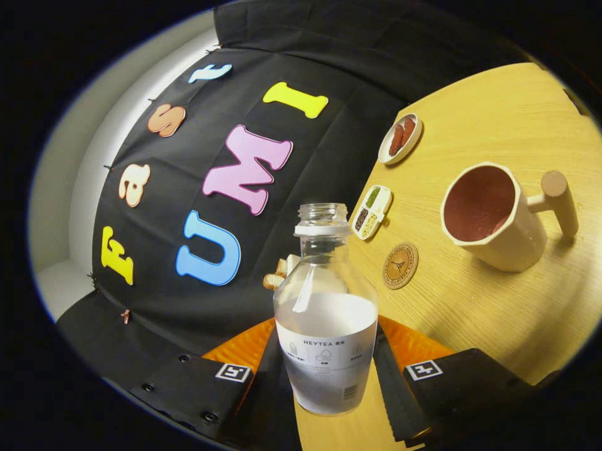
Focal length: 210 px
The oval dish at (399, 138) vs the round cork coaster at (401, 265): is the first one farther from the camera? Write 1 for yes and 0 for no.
1

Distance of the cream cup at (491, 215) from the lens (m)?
about 0.143 meters

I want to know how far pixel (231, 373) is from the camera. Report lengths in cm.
about 6.3 centimeters

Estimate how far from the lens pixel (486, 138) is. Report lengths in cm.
about 23.4 centimeters

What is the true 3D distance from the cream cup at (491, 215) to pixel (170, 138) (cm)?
about 111.4 centimeters

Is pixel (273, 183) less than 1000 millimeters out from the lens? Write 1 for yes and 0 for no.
1

